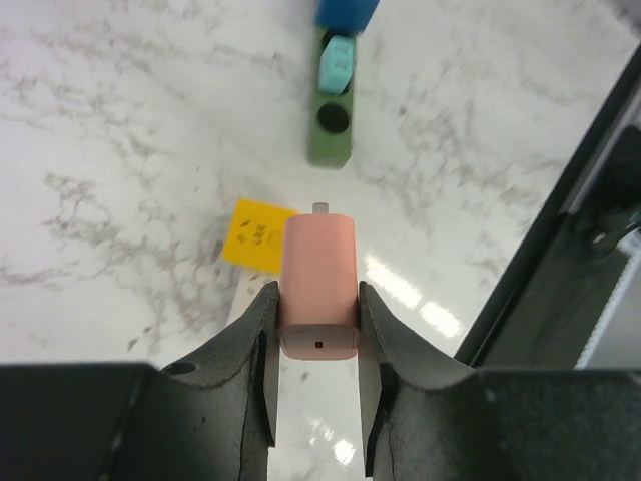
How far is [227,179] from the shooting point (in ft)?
1.430

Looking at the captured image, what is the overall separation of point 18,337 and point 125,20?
0.350 m

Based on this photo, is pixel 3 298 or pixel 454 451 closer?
pixel 454 451

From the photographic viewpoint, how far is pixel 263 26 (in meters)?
0.461

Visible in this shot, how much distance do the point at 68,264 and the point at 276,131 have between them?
0.852 ft

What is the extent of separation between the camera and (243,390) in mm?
63

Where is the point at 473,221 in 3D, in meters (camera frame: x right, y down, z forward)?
(0.186, -0.025, 0.496)

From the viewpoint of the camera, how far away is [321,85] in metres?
0.420

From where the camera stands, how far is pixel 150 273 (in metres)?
0.410

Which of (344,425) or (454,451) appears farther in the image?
(344,425)

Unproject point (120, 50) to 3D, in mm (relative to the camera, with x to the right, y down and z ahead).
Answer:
(-224, -209, 424)

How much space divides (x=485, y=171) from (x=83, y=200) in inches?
18.53

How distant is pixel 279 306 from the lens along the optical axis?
126 mm

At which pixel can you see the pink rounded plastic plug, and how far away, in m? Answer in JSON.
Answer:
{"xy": [318, 256], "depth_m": 0.136}

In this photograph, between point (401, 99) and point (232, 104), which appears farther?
point (401, 99)

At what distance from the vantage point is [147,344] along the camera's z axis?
15.85 inches

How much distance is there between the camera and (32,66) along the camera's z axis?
0.404 meters

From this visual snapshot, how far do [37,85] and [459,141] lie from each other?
482 millimetres
